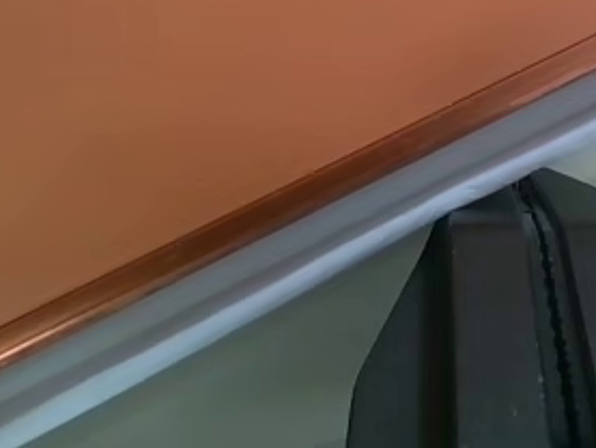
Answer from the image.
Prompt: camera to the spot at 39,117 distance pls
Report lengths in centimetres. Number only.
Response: 8.0

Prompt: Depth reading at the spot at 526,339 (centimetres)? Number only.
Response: 6.6

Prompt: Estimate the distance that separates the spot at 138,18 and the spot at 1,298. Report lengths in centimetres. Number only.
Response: 2.9

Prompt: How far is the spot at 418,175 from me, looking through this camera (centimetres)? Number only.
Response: 8.1

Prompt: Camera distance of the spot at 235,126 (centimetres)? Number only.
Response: 8.0

